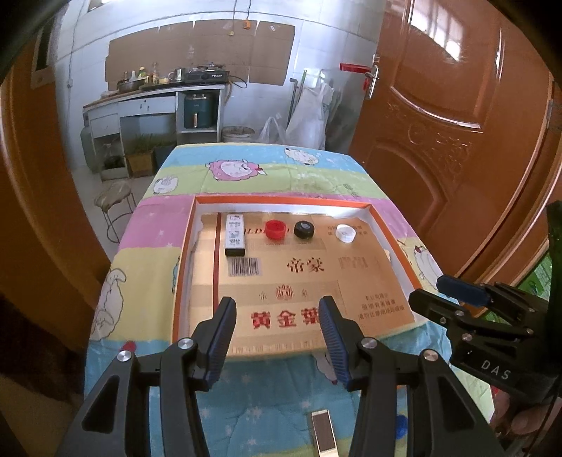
Q1. In this picture, how far from the camera is the white cap at x=345, y=233? (Unit: millimeters) Number only.
A1. 316

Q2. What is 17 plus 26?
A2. 17 plus 26 is 43.

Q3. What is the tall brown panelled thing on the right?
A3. Door

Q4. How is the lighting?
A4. Bright indoor light

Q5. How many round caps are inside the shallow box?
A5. There are three round caps in the box.

Q6. What's the spatial distance between the red cap at x=276, y=229 and the white cap at x=345, y=233? (Unit: millimeters) Number only.
A6. 105

